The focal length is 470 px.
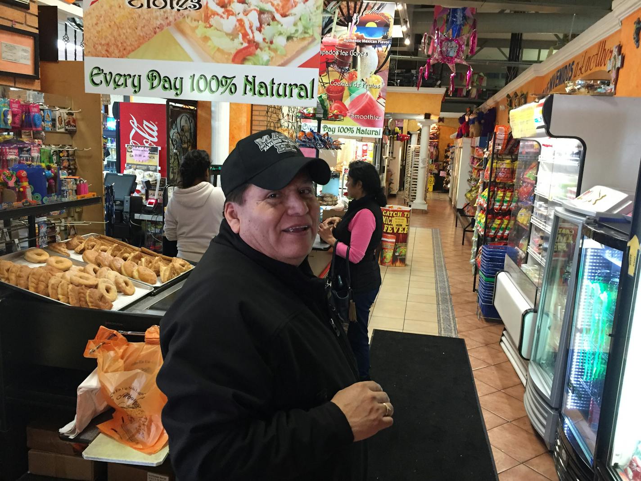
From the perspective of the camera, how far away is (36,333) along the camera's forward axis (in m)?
2.49

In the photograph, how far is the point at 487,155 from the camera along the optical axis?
9211mm

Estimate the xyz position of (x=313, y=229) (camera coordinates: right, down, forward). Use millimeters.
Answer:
(-21, -32, 1314)

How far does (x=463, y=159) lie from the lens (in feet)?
51.5

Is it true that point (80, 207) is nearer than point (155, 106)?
Yes

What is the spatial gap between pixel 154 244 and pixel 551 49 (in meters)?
8.57

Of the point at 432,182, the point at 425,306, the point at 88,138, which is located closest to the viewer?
the point at 88,138

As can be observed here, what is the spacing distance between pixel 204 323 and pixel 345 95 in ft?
19.9

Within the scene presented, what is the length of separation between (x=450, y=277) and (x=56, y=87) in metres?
6.18

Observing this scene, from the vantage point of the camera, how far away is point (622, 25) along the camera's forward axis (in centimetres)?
464

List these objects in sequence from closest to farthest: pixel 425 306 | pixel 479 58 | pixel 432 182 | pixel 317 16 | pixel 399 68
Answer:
pixel 317 16 → pixel 425 306 → pixel 479 58 → pixel 399 68 → pixel 432 182

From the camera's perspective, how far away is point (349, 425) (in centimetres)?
110

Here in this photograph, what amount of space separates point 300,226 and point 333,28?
594cm

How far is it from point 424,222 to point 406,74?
6944 mm

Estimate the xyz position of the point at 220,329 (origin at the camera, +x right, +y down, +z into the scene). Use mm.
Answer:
(-216, 194, 1021)

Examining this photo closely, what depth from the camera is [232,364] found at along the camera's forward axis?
3.29 feet

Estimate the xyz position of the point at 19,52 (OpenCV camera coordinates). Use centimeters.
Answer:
(-214, -134, 336)

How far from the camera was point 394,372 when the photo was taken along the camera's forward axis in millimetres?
4250

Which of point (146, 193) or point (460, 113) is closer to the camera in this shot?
point (146, 193)

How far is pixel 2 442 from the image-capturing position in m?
2.48

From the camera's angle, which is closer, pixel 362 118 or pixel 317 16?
pixel 317 16

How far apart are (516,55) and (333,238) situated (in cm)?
1001

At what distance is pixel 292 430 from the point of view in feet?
3.37
